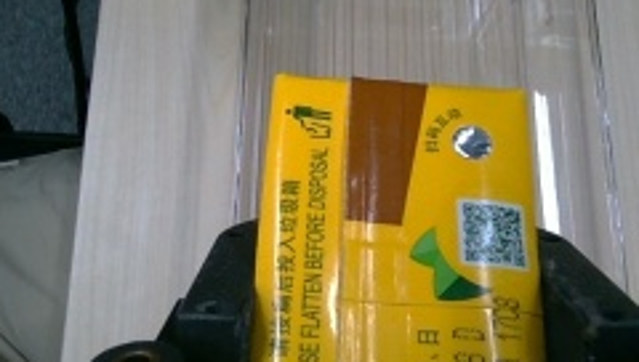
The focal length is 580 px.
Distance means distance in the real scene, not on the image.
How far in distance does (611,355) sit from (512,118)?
4.0cm

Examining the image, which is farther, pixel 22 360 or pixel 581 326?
pixel 22 360

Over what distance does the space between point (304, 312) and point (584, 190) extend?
27.8cm

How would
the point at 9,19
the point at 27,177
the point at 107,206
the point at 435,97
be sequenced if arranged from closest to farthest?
the point at 435,97 < the point at 107,206 < the point at 27,177 < the point at 9,19

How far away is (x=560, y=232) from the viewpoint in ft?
1.01

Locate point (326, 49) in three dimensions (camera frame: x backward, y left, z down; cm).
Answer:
(-33.7, -0.4, -7.5)

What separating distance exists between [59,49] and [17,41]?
2.99 inches

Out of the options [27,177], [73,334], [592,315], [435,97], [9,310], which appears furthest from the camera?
[27,177]

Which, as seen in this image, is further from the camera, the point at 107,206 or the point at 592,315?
the point at 107,206

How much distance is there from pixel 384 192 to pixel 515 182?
20mm

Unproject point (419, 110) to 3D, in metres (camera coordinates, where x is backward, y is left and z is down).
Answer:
(-0.092, -0.016, -0.011)

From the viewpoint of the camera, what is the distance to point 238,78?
0.33 m

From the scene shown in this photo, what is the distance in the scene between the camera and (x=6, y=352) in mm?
360

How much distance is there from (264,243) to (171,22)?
281 millimetres

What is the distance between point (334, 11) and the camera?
34.5 centimetres

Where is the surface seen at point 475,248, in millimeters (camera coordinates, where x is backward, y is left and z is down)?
(-84, -23, 10)

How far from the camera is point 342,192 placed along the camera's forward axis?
8.7cm

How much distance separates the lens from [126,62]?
1.079 ft

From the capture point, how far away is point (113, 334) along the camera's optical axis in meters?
0.28

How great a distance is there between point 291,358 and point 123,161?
0.26 m

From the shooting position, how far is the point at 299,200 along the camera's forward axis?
0.09m

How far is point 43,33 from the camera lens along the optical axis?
1.03 metres

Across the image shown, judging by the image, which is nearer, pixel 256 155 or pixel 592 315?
pixel 592 315
